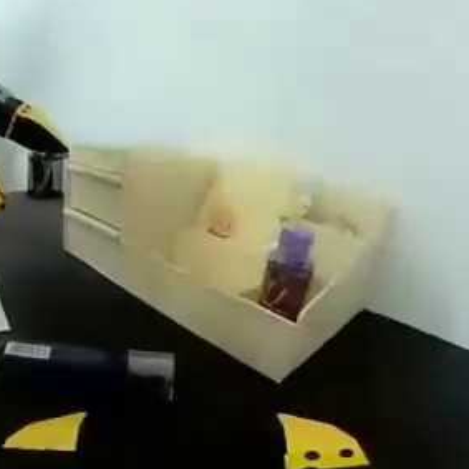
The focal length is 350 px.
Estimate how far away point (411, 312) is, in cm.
36.7
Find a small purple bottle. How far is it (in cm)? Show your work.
Position in the image: (287, 274)
Edges: (266, 265), (312, 278)
Span in the image = sqrt((312 - 266)^2 + (278 - 265)^2) = 48 px
Physical span: about 3.8 cm
Distance from the camera = focal length * physical span / span in the image = 350 * 3.8 / 48 = 27.7 cm
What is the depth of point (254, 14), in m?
0.436
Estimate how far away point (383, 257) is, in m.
0.385
